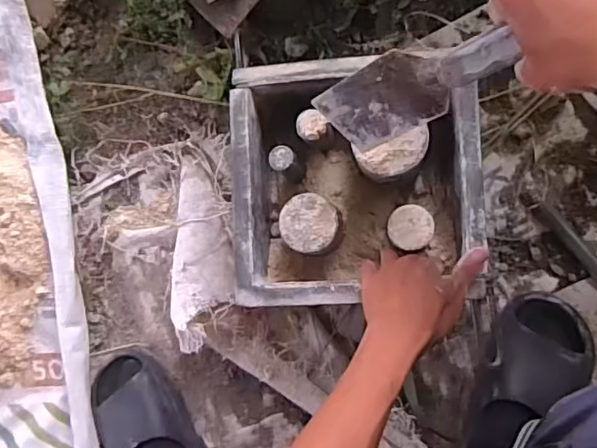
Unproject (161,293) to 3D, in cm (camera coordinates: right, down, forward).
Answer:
(-17.3, 8.8, 72.4)

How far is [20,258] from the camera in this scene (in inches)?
28.77

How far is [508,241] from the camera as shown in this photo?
0.654 meters

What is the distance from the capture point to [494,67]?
374 mm

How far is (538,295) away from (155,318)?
45.8 cm

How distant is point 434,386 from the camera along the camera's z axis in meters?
0.658

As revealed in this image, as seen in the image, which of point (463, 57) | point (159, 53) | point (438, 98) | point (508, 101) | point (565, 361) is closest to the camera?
point (463, 57)

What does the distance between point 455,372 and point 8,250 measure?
57.3 centimetres

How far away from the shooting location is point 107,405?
69.4 centimetres

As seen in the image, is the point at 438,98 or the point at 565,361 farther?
the point at 565,361

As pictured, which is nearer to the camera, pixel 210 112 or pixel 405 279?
pixel 405 279

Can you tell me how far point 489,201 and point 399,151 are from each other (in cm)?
17.1

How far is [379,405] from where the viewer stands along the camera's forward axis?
0.403 metres

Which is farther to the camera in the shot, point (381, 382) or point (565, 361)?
point (565, 361)

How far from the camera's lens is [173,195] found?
0.724 meters

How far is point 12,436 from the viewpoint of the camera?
2.423 feet

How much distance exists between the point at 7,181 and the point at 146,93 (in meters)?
0.212

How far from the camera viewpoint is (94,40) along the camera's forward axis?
766mm

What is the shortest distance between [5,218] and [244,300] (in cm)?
36.8

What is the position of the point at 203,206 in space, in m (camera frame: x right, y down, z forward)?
(-0.113, -0.021, 0.685)

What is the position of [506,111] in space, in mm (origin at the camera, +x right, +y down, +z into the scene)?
(241, -131, 658)

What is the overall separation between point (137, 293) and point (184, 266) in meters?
0.105

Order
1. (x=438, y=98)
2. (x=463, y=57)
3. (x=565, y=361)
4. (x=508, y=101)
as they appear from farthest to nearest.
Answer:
(x=508, y=101) → (x=565, y=361) → (x=438, y=98) → (x=463, y=57)
